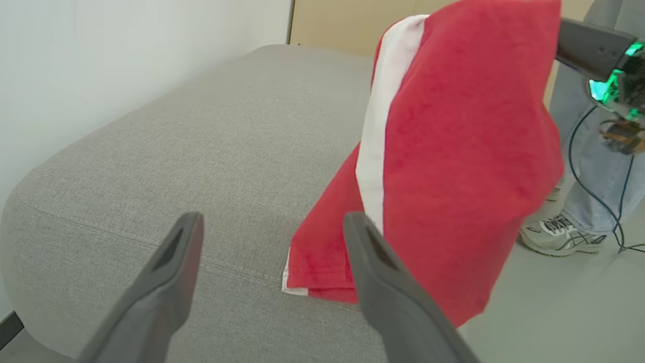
The photo places the spot at (83, 9) at a depth of 20.2 inches.
Seen from the camera, the spot at (423, 263) lies at a depth of 8.7 inches.
The depth of the spot at (337, 128) is 22.1 inches.
The spot at (40, 201) has a depth from the camera of 14.1 inches.
Of the spot at (321, 72) and the spot at (421, 177), nearest the camera position is the spot at (421, 177).
The photo places the spot at (221, 9) at a depth of 38.2 inches.
